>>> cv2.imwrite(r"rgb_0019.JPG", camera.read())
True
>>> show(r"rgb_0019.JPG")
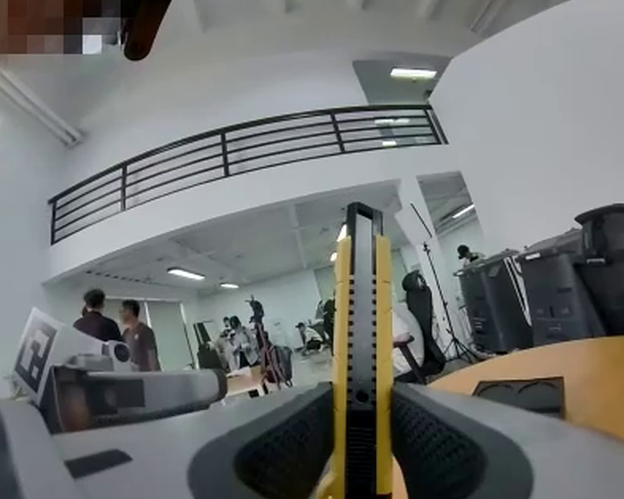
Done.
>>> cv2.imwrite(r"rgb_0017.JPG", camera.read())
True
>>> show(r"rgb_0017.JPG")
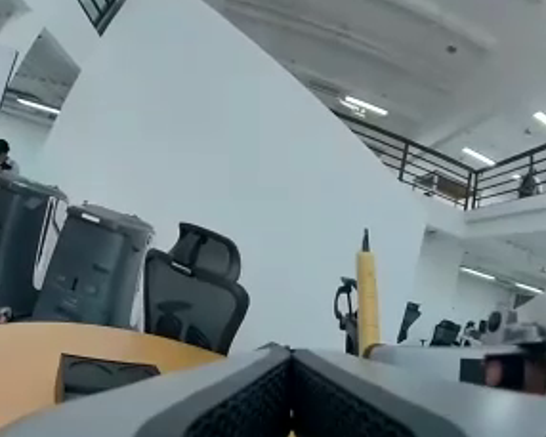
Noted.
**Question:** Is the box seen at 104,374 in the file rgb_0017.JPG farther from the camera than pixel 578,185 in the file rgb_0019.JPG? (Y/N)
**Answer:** N

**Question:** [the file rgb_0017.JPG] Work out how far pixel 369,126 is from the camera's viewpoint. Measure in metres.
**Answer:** about 4.72 m

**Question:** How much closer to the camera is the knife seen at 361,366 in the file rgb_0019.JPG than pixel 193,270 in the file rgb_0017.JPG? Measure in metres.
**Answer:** 0.96 m

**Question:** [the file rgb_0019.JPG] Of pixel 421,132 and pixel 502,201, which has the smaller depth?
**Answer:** pixel 502,201

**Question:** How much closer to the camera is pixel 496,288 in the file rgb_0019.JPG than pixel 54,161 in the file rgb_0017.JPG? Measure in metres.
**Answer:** 0.68 m

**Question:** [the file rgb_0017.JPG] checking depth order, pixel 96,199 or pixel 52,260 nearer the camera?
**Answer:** pixel 52,260

